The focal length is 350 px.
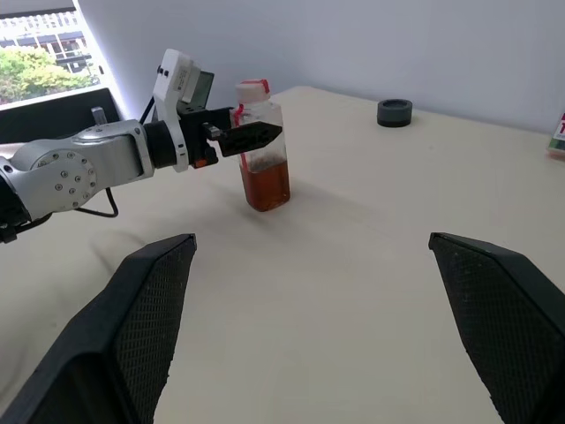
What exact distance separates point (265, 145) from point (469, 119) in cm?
44.1

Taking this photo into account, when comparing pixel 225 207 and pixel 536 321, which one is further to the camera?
pixel 225 207

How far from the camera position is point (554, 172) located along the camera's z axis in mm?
452

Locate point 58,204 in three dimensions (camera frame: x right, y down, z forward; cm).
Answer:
(-19.5, -0.7, 30.6)

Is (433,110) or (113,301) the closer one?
(113,301)

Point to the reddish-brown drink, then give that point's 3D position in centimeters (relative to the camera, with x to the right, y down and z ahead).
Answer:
(267, 185), at (-1.4, -3.3, 42.7)

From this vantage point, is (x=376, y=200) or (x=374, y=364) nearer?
(x=374, y=364)

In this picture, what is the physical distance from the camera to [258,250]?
392 millimetres

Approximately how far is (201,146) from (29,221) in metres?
0.172

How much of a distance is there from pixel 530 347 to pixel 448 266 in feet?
0.106

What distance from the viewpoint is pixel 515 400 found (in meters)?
0.067

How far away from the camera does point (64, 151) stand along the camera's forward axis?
0.299 meters

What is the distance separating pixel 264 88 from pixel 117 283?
33.0 centimetres

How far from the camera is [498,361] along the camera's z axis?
0.234 ft

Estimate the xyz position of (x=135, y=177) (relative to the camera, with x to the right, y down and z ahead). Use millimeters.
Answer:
(-147, -36, 357)

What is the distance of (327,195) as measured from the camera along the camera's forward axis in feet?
1.533

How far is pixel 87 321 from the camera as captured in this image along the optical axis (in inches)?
2.35

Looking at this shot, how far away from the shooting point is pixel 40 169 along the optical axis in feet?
0.945
